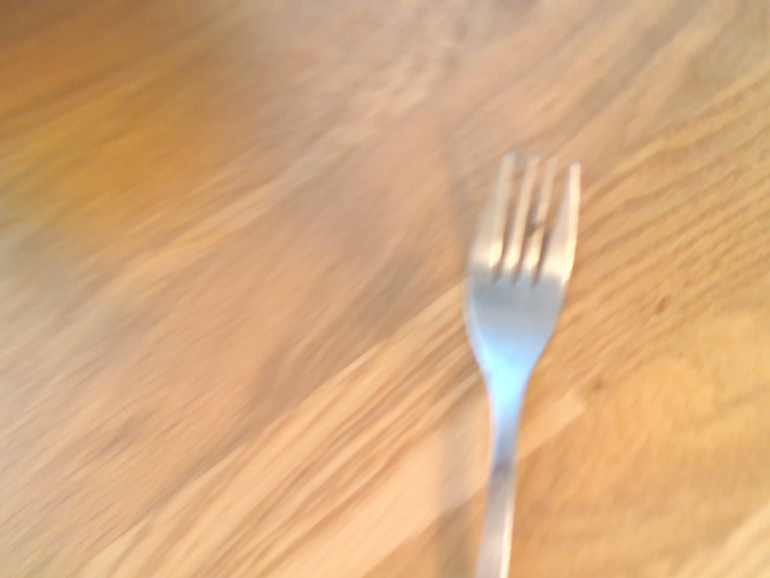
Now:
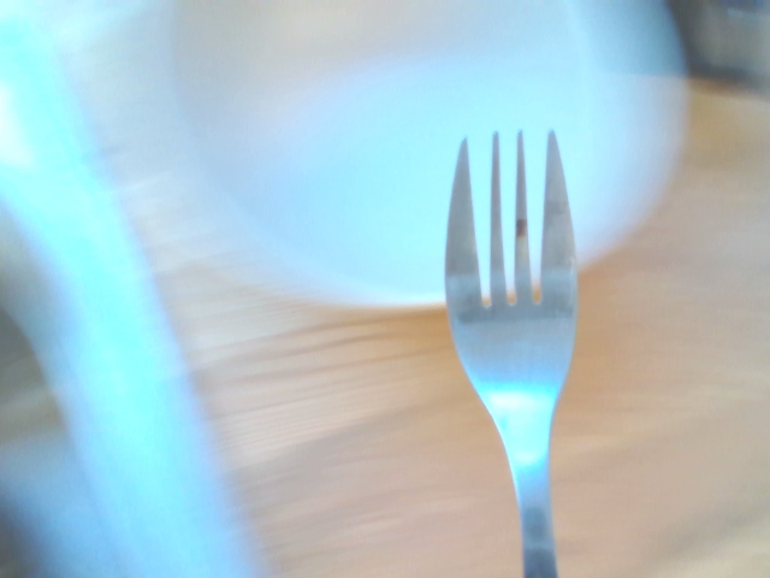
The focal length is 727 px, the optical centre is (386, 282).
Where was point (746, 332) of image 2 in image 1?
[426, 27]
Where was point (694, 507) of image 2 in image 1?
[391, 294]
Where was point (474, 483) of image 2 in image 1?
[75, 338]
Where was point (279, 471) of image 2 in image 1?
out of view
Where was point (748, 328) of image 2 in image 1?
[428, 19]
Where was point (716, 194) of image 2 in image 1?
out of view
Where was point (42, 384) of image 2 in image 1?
out of view
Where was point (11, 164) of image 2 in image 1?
out of view
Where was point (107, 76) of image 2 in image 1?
out of view
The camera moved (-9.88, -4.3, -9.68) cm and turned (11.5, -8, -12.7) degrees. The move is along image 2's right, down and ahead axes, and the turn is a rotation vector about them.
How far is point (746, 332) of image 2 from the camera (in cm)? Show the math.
Match in image 1: (426, 27)
Lens distortion: small
Without the rotation = (426, 27) rotated by (-11.5, 8, 12.7) degrees = (563, 203)
Disparity in x = 563 − 746 = -183 px
Pixels from centre = 563 − 386 = 177 px
Depth = (focal length × move right − pixels from centre × move ahead) ÷ disparity = (727 × (-9.88) − 177 × (-9.68)) ÷ (-183) = (-7182.76 − (-1713.36)) ÷ (-183) = -5469.4 ÷ (-183) = 29.9 cm
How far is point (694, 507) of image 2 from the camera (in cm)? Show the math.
Match in image 1: (391, 294)
Lens distortion: small
Without the rotation = (391, 294) rotated by (-11.5, 8, 12.7) degrees = (475, 455)
Disparity in x = 475 − 694 = -219 px
Pixels from centre = 475 − 386 = 89 px
Depth = (focal length × move right − pixels from centre × move ahead) ÷ disparity = (727 × (-9.88) − 89 × (-9.68)) ÷ (-219) = (-7182.76 − (-861.52)) ÷ (-219) = -6321.24 ÷ (-219) = 28.9 cm
